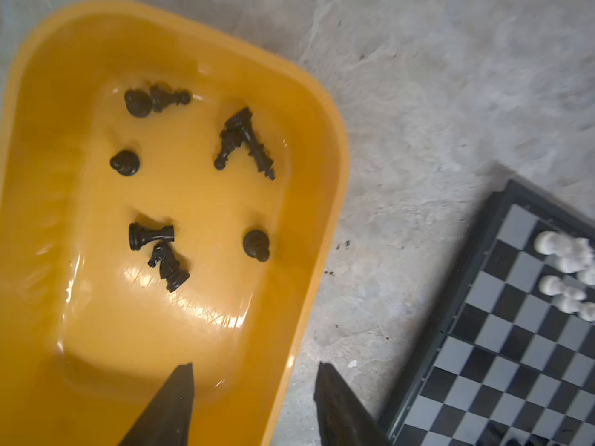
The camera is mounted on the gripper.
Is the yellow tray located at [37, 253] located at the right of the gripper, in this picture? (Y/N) N
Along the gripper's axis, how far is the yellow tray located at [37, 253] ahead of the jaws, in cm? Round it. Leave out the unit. 8
